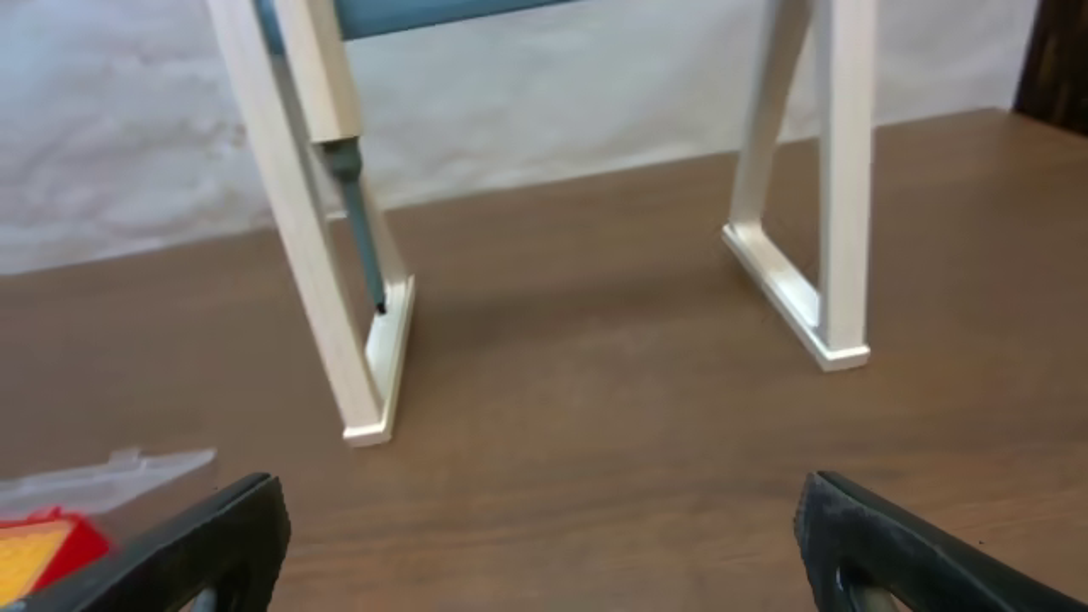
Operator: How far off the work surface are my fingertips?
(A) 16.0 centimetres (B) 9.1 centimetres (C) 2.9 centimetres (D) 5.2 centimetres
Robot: (A) 16.0 centimetres
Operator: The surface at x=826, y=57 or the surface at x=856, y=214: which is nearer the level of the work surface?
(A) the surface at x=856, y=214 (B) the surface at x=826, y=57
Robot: (A) the surface at x=856, y=214
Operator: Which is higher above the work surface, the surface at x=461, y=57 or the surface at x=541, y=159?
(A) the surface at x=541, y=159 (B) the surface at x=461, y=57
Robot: (B) the surface at x=461, y=57
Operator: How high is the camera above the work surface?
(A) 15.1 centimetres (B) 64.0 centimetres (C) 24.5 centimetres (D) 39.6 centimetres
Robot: (C) 24.5 centimetres
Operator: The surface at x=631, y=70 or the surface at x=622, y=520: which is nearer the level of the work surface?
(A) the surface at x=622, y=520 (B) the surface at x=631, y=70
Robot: (A) the surface at x=622, y=520
